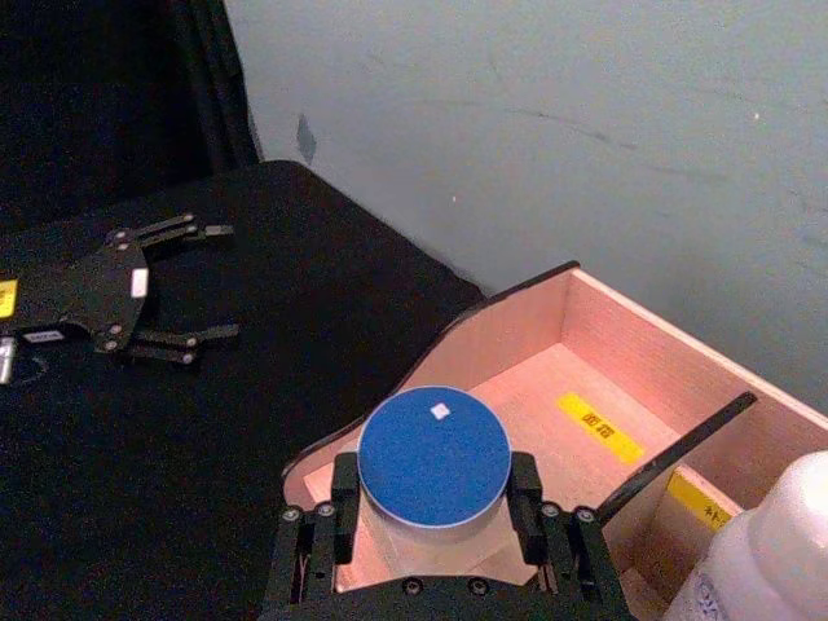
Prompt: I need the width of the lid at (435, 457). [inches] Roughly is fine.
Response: 2 in

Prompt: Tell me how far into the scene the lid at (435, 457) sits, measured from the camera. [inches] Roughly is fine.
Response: 6 in

